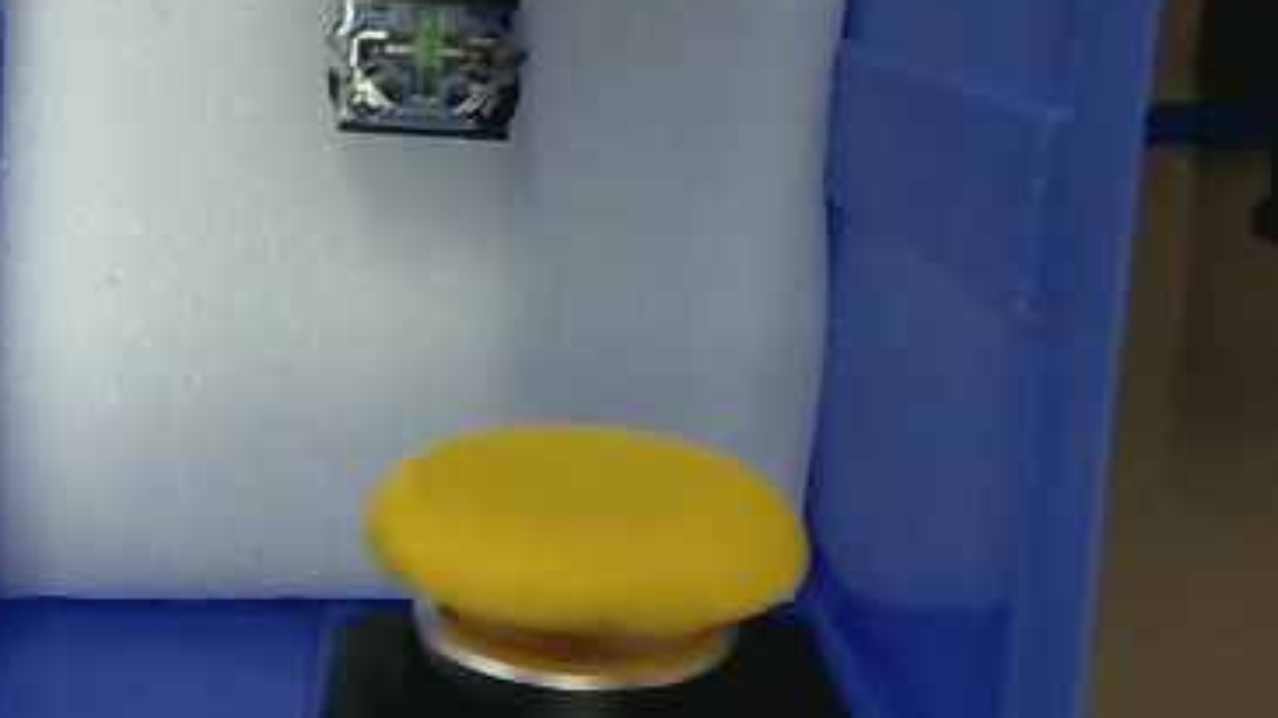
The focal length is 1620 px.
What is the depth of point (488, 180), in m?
0.33
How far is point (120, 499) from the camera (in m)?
0.34
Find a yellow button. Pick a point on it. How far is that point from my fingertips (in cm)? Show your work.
Where the fingertips would meet: pixel (593, 711), depth ≈ 16.0 cm
Yellow button: pixel (533, 527), depth ≈ 14.0 cm
Ahead = object depth − fingertip depth = 14.0 − 16.0 = -2.0 cm
Right of the fingertips ≈ -0.7 cm
Down from the fingertips ≈ -2.3 cm
Distance = √(ahead² + right² + down²) = √((-2.0)² + (-0.7)² + (-2.3)²) = 3.1 cm
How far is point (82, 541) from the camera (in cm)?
33.9
